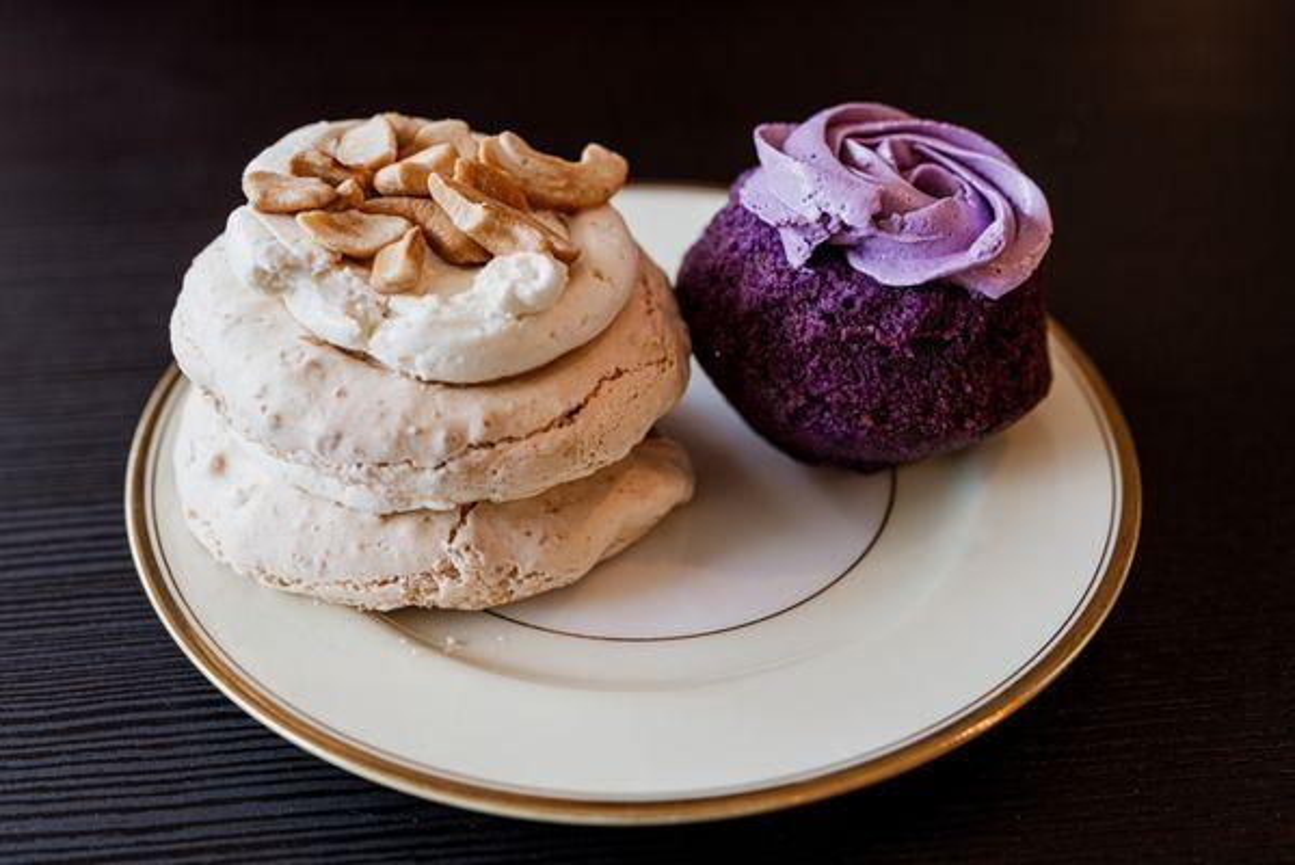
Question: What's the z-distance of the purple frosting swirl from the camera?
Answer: 330 mm

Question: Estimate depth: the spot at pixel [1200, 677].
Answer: 334 mm

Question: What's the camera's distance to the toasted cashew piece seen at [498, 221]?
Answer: 319 mm

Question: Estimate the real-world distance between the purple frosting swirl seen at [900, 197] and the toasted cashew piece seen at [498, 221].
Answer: 67 mm

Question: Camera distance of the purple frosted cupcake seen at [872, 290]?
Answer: 331 mm

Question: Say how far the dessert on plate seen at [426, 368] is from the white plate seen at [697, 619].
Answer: 66 mm

